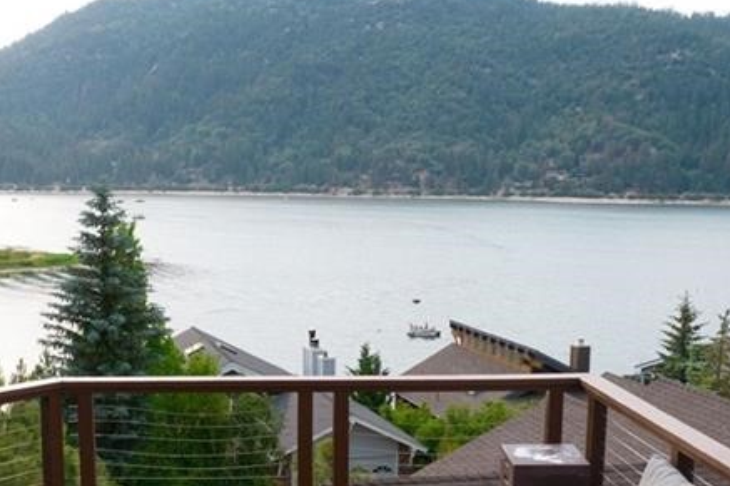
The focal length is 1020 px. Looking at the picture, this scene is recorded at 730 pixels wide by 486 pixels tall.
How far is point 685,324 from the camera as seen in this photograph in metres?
45.9

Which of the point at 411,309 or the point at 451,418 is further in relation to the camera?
the point at 411,309

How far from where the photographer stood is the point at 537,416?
55.4 ft

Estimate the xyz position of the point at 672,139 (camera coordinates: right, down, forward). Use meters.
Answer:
(16.97, -5.57, 59.07)

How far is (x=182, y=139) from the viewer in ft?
220

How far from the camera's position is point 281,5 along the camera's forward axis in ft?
249

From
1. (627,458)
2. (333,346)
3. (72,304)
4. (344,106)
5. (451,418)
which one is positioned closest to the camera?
(627,458)

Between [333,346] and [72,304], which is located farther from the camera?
[333,346]

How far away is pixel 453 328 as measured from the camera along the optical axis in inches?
1870

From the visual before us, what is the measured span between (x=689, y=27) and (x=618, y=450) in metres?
55.5

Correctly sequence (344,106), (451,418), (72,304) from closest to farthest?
(72,304) → (451,418) → (344,106)

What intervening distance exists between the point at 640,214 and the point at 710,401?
216ft

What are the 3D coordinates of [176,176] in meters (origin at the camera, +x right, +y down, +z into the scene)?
(-12.55, -4.35, 67.58)

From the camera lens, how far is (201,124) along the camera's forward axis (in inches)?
2676

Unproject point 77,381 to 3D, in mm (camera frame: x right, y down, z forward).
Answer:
(-1324, 636, 4569)

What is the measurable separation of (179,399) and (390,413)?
17.3 metres

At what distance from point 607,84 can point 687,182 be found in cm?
730

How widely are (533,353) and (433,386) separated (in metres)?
37.9

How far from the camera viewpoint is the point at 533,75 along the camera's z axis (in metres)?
63.1

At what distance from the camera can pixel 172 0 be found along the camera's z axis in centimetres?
8007

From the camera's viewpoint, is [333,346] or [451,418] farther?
[333,346]

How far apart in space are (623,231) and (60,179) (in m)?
41.1

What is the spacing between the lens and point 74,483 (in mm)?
14100
